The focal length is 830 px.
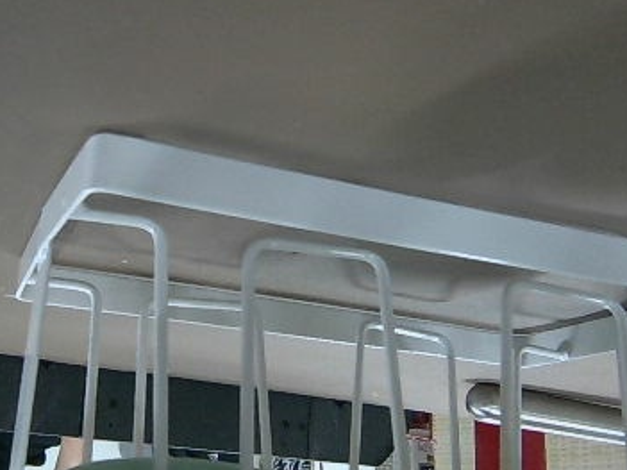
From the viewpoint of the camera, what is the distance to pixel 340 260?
27.9 centimetres

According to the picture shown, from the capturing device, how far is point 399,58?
154 mm

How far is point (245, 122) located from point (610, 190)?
0.312 feet

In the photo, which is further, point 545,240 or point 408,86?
point 545,240

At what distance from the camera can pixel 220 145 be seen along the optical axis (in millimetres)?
193

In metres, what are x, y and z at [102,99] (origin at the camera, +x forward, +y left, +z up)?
(0.171, 0.044, 0.029)

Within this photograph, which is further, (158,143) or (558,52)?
(158,143)

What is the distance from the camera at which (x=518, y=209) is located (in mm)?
229

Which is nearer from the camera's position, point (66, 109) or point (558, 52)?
point (558, 52)

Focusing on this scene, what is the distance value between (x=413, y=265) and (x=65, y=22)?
0.536 ft

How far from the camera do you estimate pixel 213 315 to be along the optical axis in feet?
1.061

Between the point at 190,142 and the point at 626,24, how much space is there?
0.094 metres

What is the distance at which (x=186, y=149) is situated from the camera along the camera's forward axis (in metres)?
0.195

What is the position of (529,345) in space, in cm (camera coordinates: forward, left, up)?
(36.1, -9.0, -4.6)

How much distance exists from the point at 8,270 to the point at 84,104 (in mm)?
159

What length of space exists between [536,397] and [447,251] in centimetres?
36.4

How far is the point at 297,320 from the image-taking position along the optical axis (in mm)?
339

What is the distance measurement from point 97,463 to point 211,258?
106 millimetres

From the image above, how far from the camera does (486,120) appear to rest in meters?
0.179

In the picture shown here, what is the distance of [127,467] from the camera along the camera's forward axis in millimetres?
194

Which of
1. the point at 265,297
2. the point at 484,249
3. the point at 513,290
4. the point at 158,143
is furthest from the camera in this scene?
the point at 265,297

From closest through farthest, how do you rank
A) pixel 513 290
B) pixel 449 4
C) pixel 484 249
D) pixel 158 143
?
pixel 449 4 → pixel 158 143 → pixel 484 249 → pixel 513 290

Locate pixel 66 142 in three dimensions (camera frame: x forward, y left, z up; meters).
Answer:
(0.193, 0.059, 0.022)
